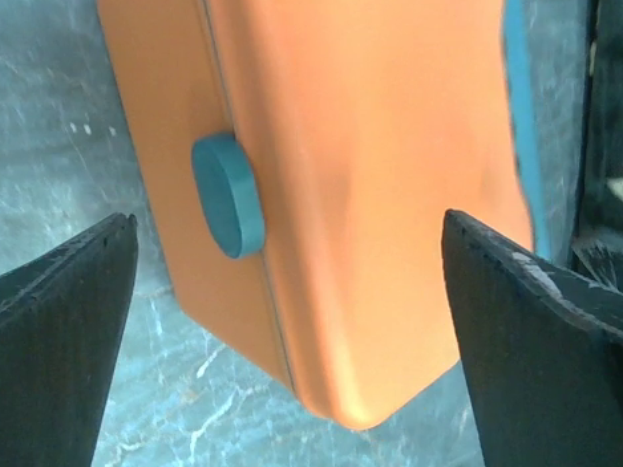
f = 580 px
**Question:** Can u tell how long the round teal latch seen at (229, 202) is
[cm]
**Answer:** 5 cm

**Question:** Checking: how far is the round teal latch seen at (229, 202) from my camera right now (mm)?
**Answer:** 205 mm

